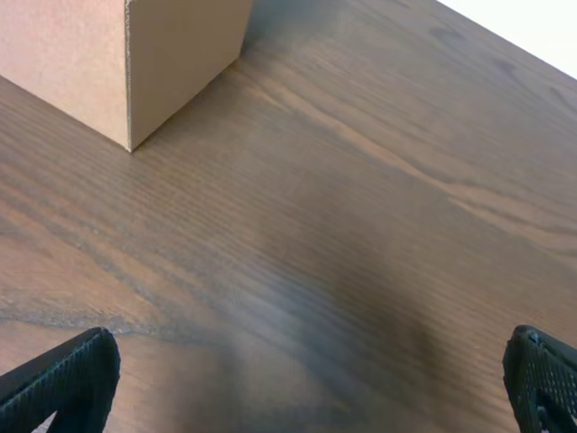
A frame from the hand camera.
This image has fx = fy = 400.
how far is point <164, 315> from point <449, 332> in real life
Report lengths in cm.

Around 16.8cm

What's the length of the vector from point <400, 194> to point <72, 185> (cm)?

Around 21.4cm

What's the z-distance of point <381, 167> from the camera (cm)?

Around 30.4cm

Guess how far point <439, 53> is from the lens. Report lengths in cm.

Around 43.2cm

